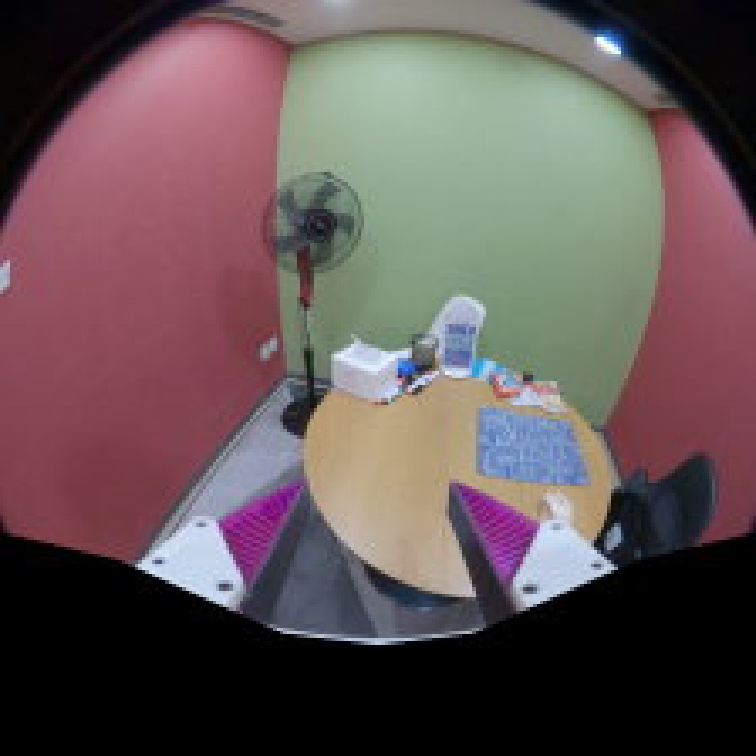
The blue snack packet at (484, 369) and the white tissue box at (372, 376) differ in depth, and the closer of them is the white tissue box.
